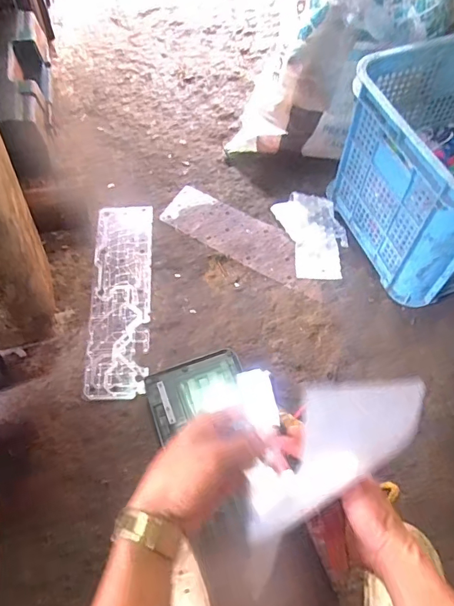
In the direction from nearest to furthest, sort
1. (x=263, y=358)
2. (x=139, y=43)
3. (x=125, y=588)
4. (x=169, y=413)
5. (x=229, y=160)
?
(x=125, y=588), (x=169, y=413), (x=263, y=358), (x=229, y=160), (x=139, y=43)

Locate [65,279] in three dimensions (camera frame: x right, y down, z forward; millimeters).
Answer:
(-314, -46, 898)

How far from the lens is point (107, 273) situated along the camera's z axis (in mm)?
905

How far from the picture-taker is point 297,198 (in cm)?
99.2

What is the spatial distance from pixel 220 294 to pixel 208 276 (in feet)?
0.149

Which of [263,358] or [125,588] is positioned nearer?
[125,588]

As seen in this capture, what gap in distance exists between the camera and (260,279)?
3.046ft

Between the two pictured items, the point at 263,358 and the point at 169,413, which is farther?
the point at 263,358

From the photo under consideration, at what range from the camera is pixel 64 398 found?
792mm

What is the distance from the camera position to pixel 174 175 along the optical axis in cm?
103.0

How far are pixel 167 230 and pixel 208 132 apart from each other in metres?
0.300

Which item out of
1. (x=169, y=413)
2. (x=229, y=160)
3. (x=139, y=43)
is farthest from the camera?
(x=139, y=43)

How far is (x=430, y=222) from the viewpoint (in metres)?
0.729

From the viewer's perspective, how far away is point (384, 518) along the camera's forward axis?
1.453ft

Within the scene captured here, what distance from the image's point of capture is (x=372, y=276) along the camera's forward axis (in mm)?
931

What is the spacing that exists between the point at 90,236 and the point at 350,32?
2.042 feet

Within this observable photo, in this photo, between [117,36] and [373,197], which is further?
[117,36]

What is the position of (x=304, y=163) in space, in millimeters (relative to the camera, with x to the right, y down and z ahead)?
(175, -316, 1047)

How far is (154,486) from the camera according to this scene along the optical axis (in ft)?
1.232

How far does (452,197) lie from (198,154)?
1.939 ft

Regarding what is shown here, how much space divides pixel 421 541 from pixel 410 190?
20.92 inches

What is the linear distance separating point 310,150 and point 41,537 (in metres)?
0.876

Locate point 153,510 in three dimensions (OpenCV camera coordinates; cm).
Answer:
(-5.8, 16.4, 36.5)
